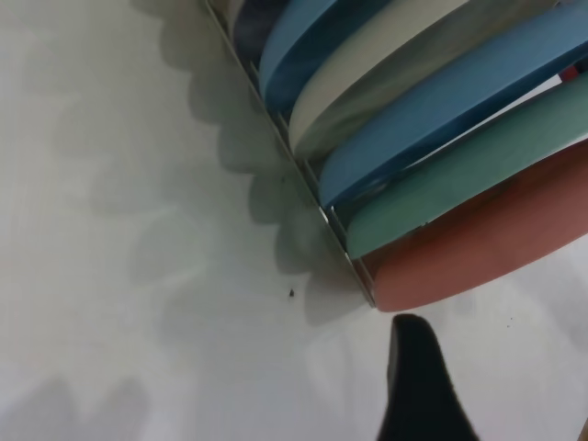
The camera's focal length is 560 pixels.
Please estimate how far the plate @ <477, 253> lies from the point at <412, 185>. It comes to 4.3 centimetres.
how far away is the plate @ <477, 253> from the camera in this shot I'd estimate 25.5 centimetres.
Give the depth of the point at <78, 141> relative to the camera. Looks like 28.5 centimetres.
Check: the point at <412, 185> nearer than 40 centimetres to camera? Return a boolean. True
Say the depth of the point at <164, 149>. It's 31.1 centimetres away.
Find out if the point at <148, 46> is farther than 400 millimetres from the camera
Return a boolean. False
